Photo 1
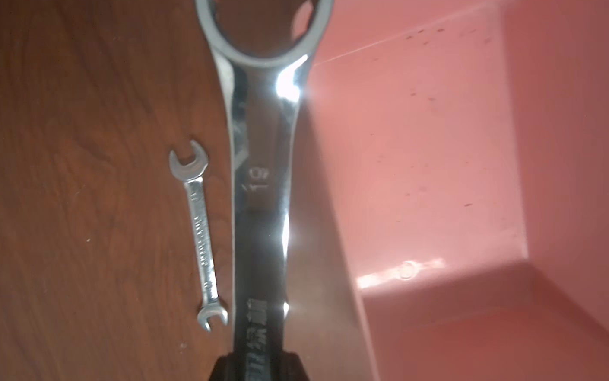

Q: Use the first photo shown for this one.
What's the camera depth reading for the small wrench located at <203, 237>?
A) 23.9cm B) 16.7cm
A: A
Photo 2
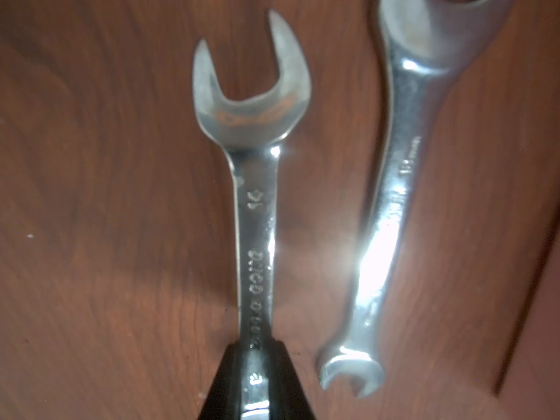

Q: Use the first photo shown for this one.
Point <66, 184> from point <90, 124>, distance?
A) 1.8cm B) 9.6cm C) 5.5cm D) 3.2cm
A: C
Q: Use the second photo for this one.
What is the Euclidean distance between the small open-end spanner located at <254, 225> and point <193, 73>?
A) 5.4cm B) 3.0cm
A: A
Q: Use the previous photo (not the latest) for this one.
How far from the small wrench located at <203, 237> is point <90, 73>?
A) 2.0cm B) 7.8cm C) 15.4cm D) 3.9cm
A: C
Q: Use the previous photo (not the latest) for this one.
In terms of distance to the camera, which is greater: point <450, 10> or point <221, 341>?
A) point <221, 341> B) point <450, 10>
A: A
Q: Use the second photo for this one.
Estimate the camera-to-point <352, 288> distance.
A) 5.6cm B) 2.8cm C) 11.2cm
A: C
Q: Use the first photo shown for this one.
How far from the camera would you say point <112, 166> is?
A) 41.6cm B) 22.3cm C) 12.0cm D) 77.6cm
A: B
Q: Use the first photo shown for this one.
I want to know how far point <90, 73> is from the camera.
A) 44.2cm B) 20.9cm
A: B
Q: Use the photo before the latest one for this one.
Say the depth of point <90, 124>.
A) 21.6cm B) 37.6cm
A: A
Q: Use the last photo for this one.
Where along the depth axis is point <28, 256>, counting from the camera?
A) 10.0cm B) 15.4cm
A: A
